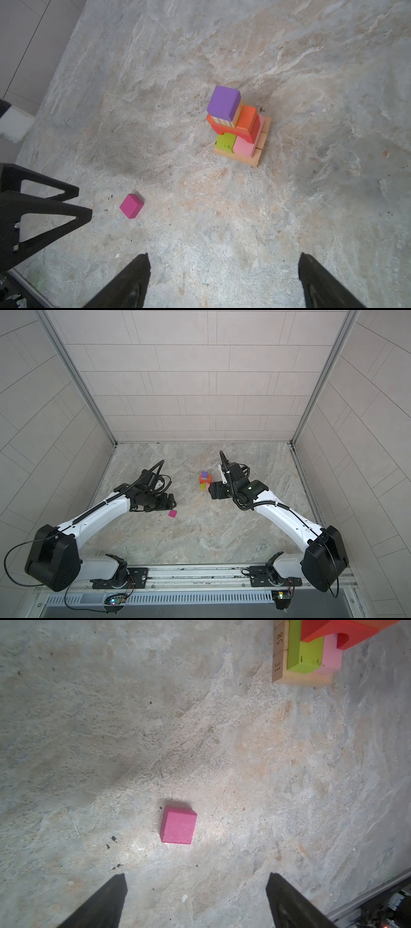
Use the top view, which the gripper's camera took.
end effector centering move for the purple cube at x=223, y=103 (cm; use signs: + is right and up): +0.3, +5.8
end effector centering move for the tower at x=238, y=132 (cm; count right and up as positive): +2.3, +2.1
range to the tower at x=238, y=132 (cm): 22.7
forward distance from the fingertips along the gripper's pointing direction to the magenta cube at x=132, y=205 (cm): 18.4
L/R of the magenta cube at x=132, y=205 w.r.t. gripper: left
